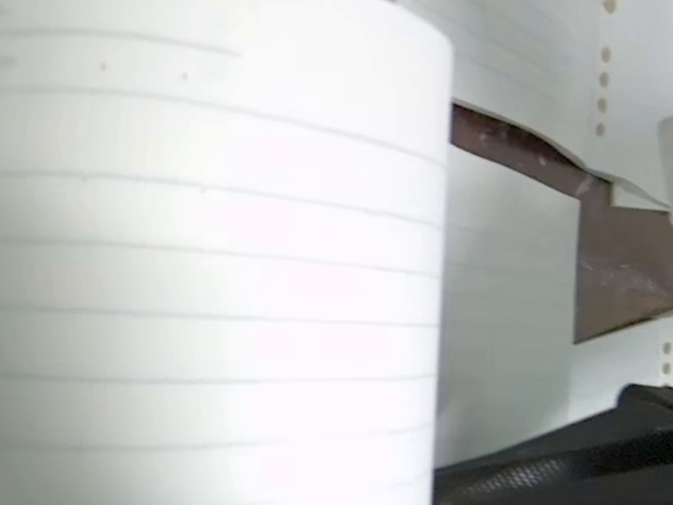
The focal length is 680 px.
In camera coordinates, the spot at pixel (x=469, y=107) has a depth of 23.5 centimetres.
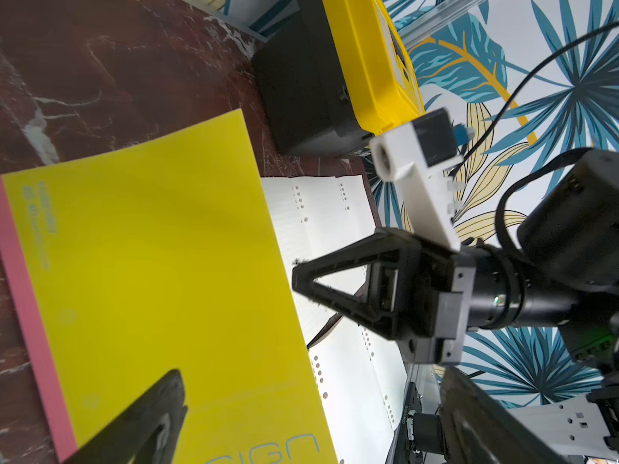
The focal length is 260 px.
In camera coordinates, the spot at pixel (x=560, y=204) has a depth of 16.2 centimetres.
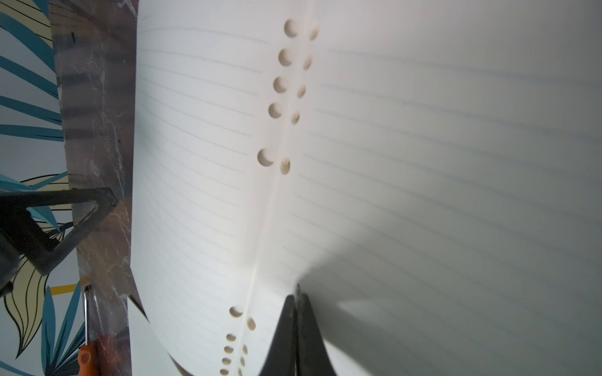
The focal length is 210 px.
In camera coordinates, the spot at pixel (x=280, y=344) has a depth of 6.7 centimetres.
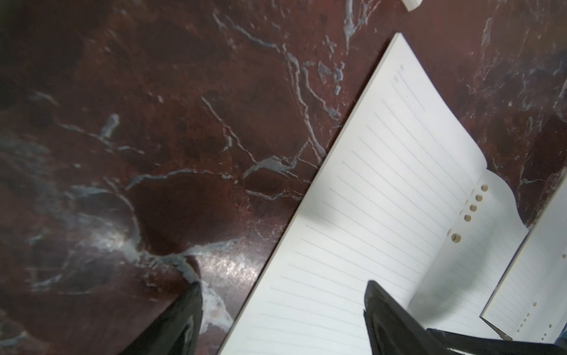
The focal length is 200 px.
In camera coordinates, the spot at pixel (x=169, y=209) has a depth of 8.6 centimetres.
